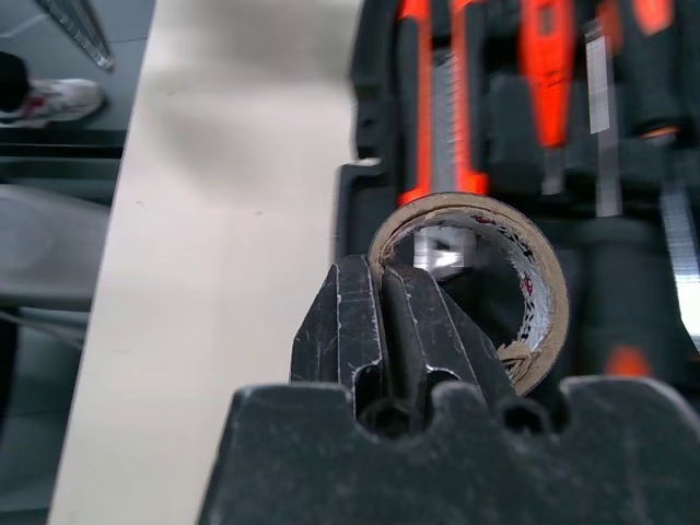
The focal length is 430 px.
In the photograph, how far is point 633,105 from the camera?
17.0 cm

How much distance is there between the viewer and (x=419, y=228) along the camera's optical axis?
10.1cm

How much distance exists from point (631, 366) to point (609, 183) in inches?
2.67

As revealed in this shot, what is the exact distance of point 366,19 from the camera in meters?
0.180

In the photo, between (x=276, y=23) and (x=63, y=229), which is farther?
(x=63, y=229)

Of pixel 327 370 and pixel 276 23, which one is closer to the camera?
pixel 327 370

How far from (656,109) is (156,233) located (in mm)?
208

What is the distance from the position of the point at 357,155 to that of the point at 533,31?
9.9cm

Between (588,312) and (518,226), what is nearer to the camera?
(518,226)

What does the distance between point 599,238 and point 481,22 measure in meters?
0.109

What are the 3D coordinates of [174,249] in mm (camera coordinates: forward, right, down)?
(179, -71, -4)

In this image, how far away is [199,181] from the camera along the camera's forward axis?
188 millimetres

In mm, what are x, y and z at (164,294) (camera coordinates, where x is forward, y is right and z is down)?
(173, -72, 14)

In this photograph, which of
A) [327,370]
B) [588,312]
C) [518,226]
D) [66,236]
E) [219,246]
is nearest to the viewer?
[327,370]

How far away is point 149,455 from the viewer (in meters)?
0.154

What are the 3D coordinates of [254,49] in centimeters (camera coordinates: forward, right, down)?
(21.2, -4.5, -10.4)

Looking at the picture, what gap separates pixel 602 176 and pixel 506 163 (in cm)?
3.6

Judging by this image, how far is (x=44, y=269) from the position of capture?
30.6 cm

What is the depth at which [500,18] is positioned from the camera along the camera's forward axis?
0.189m

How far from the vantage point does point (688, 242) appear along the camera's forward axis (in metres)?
0.151

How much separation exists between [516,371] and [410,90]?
0.126 m

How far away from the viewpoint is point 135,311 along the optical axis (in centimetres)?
17.1

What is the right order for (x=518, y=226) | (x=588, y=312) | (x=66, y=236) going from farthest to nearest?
(x=66, y=236) > (x=588, y=312) > (x=518, y=226)
